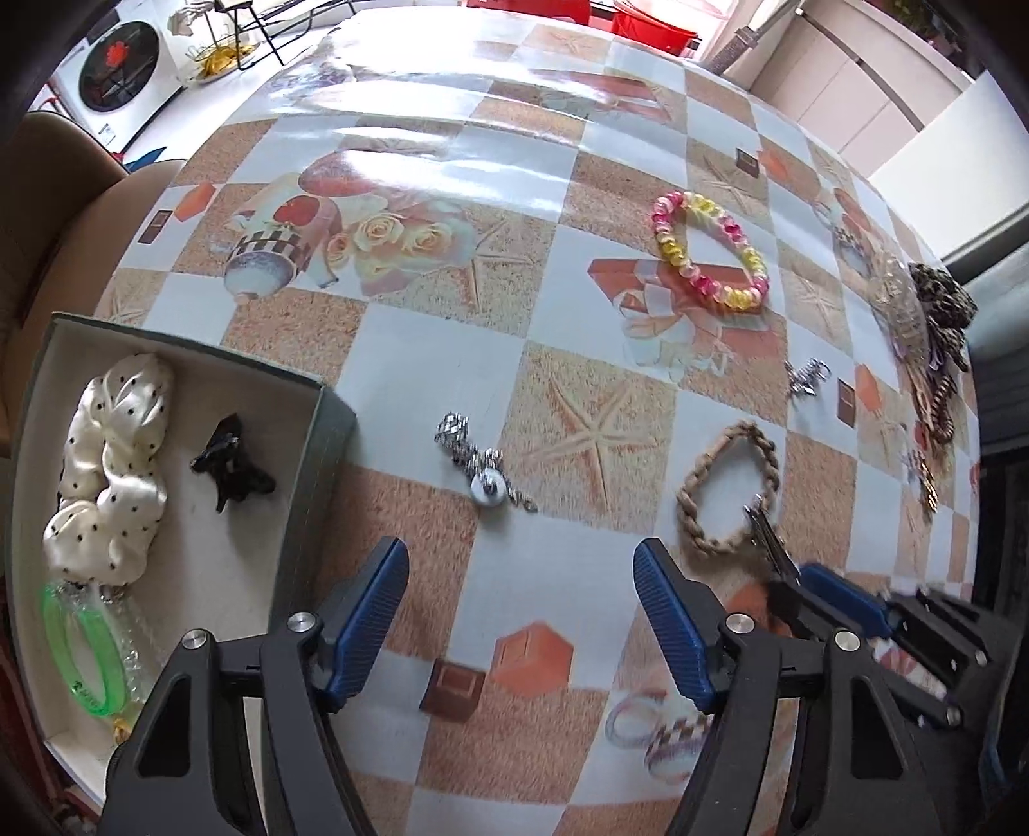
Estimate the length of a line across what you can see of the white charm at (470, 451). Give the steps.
Real size ~ 3.8 cm
Opposite edges: (446, 414), (504, 503)
Size in pixels = sqrt((504 - 446)**2 + (503 - 414)**2) = 106 px
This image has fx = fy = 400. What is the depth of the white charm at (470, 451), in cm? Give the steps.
Distance = focal length * real size / size in pixels = 400 * 3.8 / 106 = 14.3 cm
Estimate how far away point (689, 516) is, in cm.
14.5
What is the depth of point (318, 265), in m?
0.15
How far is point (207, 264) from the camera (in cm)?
14.0
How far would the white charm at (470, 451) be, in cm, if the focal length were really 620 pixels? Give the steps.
Distance = focal length * real size / size in pixels = 620 * 3.8 / 106 = 22.2 cm
